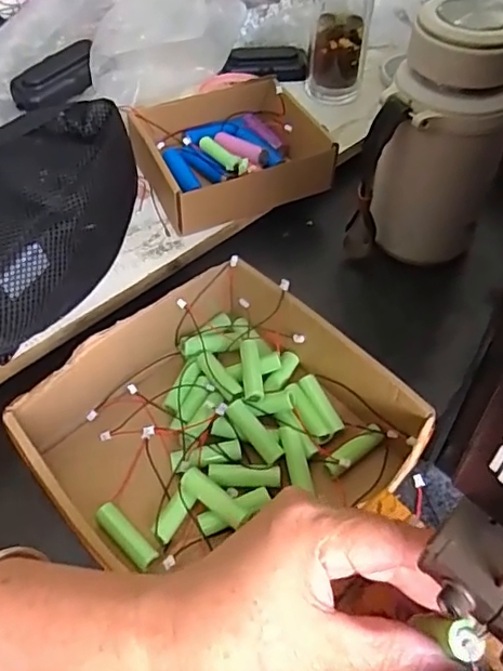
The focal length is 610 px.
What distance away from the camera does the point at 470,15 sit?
1.358ft

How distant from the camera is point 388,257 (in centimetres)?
55.5

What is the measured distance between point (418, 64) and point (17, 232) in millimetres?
322

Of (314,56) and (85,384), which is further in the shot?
(314,56)

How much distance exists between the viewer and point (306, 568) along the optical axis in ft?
0.786

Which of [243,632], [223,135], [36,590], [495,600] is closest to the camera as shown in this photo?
[495,600]

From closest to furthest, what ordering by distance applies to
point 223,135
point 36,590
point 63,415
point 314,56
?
point 36,590 → point 63,415 → point 223,135 → point 314,56

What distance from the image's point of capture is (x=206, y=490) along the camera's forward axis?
16.42 inches

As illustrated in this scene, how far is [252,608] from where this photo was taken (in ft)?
0.781

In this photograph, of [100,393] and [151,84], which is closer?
[100,393]

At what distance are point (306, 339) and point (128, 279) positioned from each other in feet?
0.517

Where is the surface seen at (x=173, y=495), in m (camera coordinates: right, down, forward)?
(-0.051, 0.102, 0.413)

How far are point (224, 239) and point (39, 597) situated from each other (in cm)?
35.4

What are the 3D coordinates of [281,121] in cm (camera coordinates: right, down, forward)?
(3.0, -21.6, 59.2)

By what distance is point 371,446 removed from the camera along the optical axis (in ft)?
1.448

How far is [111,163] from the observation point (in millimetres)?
511

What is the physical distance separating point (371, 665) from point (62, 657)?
12.1cm

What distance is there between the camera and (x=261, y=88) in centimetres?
59.6

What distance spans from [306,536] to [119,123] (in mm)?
413

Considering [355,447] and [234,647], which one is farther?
[355,447]

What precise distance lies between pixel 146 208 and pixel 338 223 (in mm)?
192

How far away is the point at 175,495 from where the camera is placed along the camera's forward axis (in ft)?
1.351

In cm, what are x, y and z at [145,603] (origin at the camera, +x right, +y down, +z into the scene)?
(-4.2, 10.5, 25.6)
